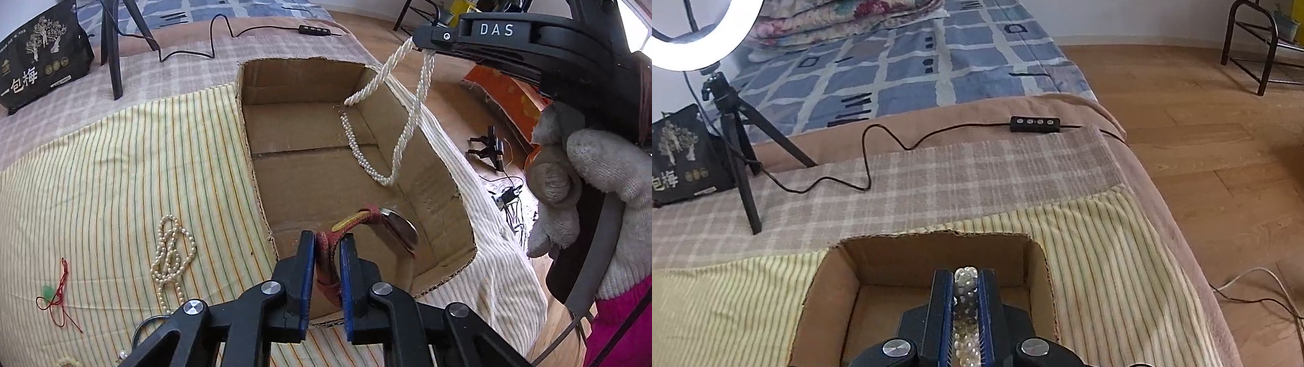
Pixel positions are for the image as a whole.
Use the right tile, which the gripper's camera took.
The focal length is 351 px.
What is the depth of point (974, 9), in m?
1.065
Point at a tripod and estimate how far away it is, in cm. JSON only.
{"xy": [736, 147], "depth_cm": 36.2}
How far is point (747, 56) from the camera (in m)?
0.985
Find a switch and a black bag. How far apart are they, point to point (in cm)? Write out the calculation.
Switch: at (1034, 125), depth ≈ 46.1 cm
Black bag: at (673, 159), depth ≈ 41.3 cm
Offset across the image ≈ 55.8 cm
Depth offset = 46.1 - 41.3 = 4.8 cm
Straight-line distance = √(offset across the image² + depth offset²) = √(55.8² + 4.8²) = 56.0 cm
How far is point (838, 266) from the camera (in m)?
0.272
